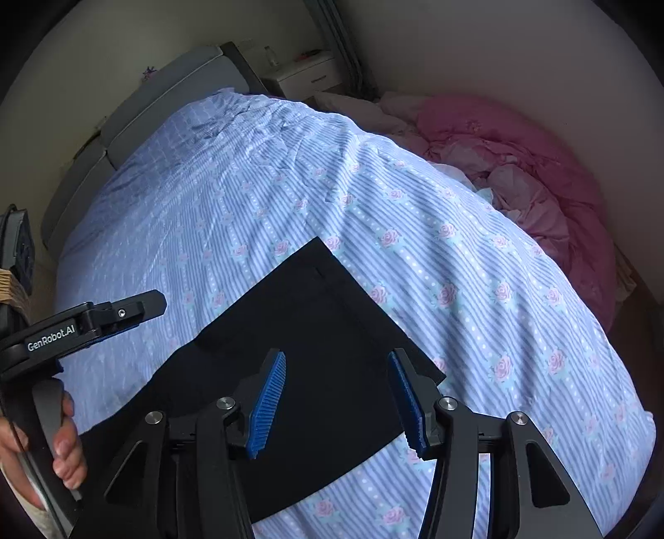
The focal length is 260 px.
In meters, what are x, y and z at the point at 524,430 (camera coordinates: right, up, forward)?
(0.062, -0.047, 0.055)

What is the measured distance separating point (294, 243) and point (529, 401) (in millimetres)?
306

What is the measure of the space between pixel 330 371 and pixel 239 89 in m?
1.473

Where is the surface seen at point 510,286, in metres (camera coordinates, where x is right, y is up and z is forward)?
(0.173, -0.001, 0.207)

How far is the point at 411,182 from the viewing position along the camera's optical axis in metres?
0.300

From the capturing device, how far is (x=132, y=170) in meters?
0.785

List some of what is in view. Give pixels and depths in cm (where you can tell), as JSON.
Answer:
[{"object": "grey headboard", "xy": [166, 95]}, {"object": "pink quilt", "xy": [539, 174], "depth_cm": 54.8}, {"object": "white nightstand", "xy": [307, 74], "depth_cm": 114.0}]

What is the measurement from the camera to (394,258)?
0.257m

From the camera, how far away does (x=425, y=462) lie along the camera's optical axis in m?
0.163

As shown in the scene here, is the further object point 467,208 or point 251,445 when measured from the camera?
point 467,208

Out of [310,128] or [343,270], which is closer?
[343,270]

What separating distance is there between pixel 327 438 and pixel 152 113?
62.19 inches

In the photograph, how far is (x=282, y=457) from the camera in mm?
196

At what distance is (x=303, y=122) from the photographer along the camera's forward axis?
47.8 centimetres

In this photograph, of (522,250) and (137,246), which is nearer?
(522,250)

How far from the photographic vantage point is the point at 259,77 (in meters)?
1.180

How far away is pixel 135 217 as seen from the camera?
1.890ft

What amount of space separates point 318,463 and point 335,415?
50mm
